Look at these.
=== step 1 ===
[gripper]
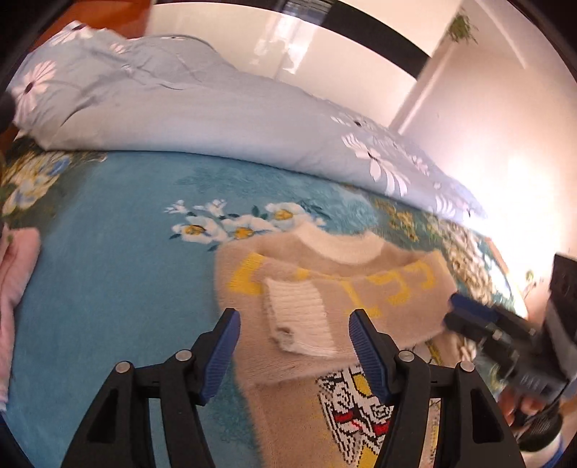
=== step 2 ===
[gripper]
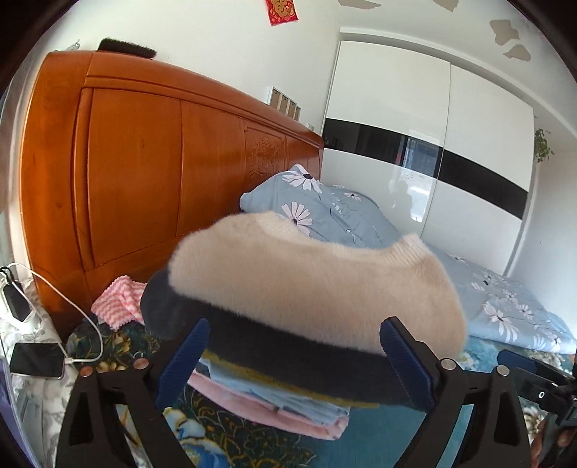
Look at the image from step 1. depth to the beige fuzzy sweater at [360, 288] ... 8.8 in
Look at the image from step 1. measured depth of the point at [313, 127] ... 14.0 in
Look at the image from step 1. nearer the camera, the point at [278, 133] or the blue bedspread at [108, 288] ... The blue bedspread at [108, 288]
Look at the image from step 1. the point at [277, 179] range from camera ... 12.1 in
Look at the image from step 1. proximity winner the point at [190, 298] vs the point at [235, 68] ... The point at [190, 298]
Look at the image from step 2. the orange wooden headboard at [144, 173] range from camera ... 15.6 in
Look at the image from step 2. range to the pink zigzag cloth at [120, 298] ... 15.0 in
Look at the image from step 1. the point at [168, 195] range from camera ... 8.6 in
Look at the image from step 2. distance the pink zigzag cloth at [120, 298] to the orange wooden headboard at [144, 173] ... 11.4 in
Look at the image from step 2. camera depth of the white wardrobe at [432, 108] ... 51.8 in
